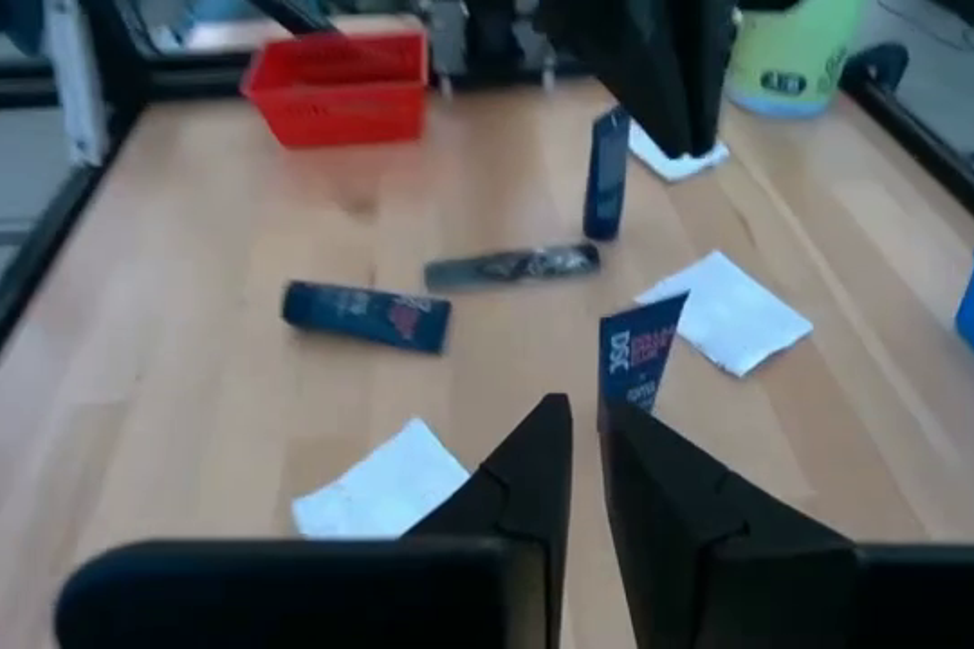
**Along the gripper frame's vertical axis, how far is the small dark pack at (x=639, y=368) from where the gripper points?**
2.6 in down

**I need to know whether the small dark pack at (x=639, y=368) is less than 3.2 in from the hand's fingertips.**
no

